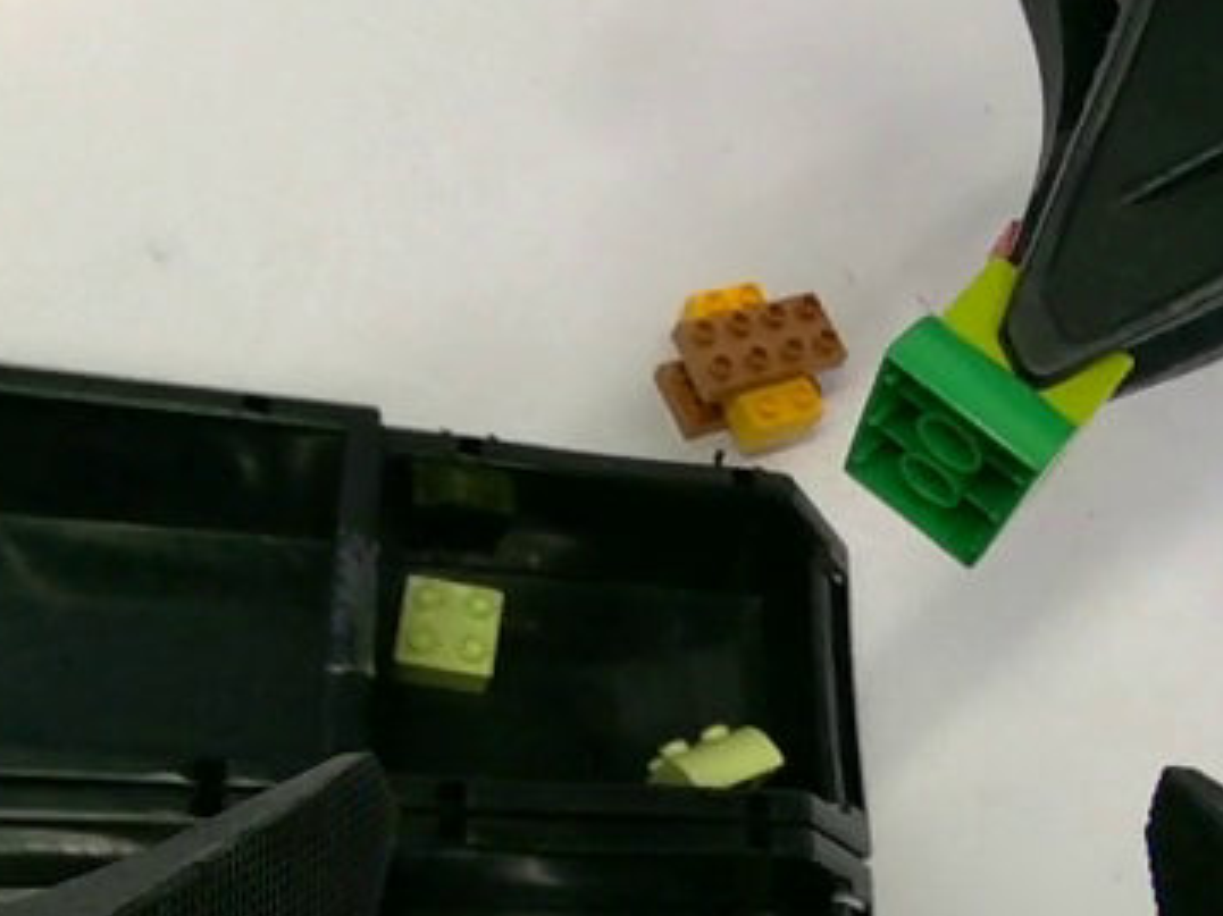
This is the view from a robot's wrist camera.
If the orange brick at (778,413) tows the pale yellow-green lego at (447,618) behind it, which way is the pair heading in the image, left or right? right
If the orange brick at (778,413) were nudged slightly leftward in the image, would it get farther sideways from the pale yellow-green lego at (447,618)? no
Advising a photographer using on-camera flash on two matching objects: which risks being overexposed, the green brick at (952,444) or the pale yellow-green lego at (447,618)? the green brick
If objects in the photo were listed from top to bottom, which of the pale yellow-green lego at (447,618) or the green brick at (952,444) would come later? the pale yellow-green lego
If an ultrasonic sensor beside the lens pinged both, which echo would return last: the green brick at (952,444) or the orange brick at (778,413)? the orange brick
